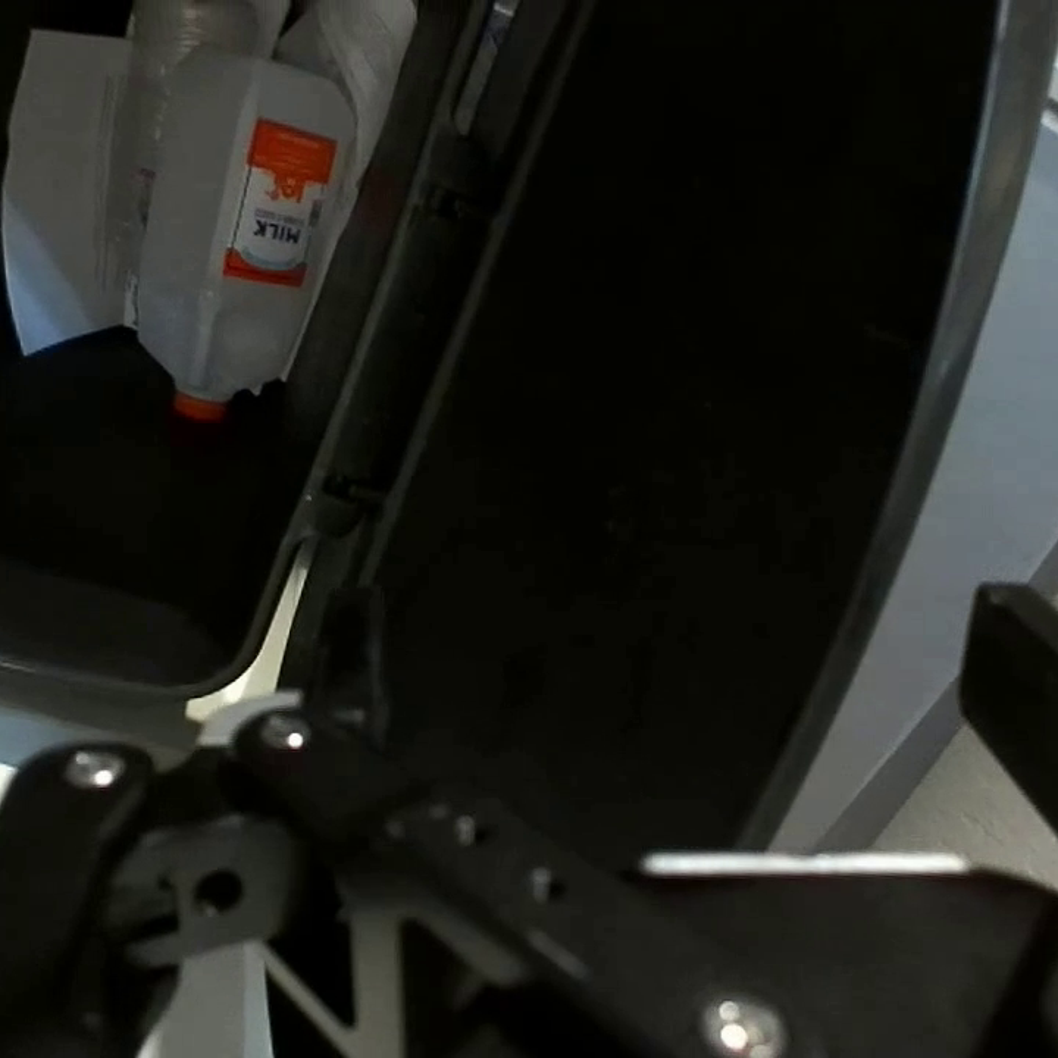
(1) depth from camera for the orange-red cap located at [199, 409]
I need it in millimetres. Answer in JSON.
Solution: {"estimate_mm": 779}
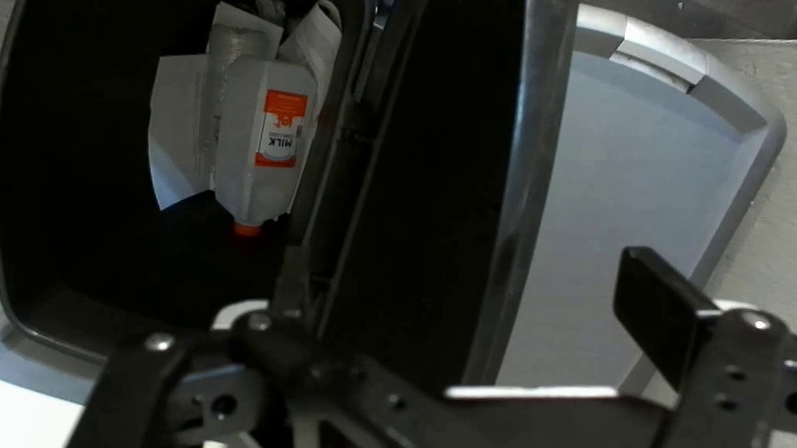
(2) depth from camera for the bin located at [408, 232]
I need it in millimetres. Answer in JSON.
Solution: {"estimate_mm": 380}
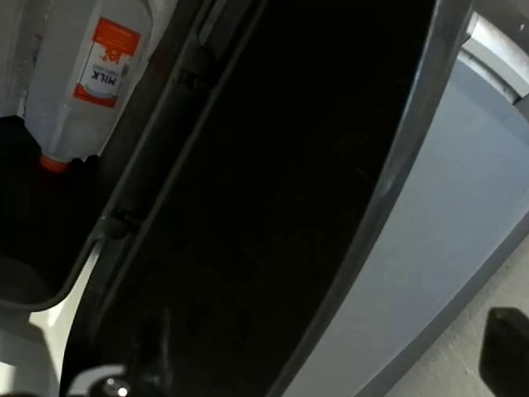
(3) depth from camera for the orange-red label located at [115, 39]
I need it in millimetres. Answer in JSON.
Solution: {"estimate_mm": 724}
